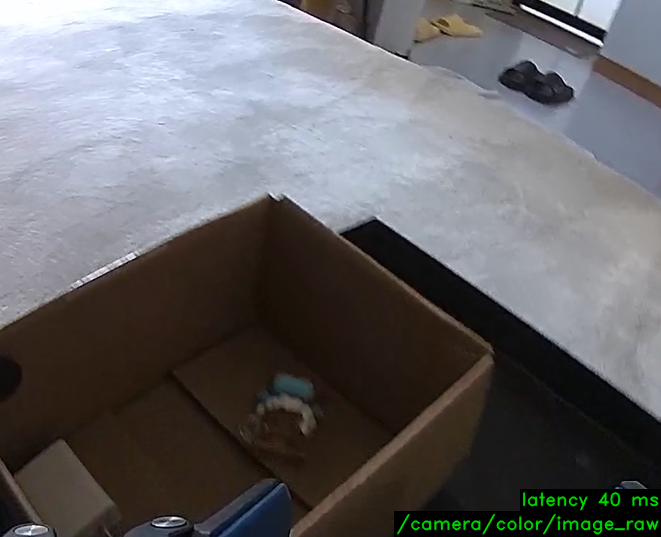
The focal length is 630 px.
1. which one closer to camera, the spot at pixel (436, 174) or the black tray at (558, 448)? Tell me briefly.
The black tray at (558, 448) is closest.
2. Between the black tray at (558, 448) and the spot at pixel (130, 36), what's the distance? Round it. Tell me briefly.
Straight line: 70 centimeters.
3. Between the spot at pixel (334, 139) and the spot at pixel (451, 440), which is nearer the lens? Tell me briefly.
That's the spot at pixel (451, 440).
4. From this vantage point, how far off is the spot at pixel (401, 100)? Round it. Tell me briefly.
71 centimeters or so.
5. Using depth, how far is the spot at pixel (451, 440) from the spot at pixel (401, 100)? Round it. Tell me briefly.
My estimate is 53 centimeters.
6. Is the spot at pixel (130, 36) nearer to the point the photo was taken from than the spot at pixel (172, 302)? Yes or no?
no
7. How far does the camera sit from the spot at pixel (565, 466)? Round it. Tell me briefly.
The depth is 33 centimeters.
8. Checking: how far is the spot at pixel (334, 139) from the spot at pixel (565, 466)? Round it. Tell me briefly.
38 centimeters
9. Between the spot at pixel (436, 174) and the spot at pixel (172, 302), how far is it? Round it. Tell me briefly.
Close to 35 centimeters.
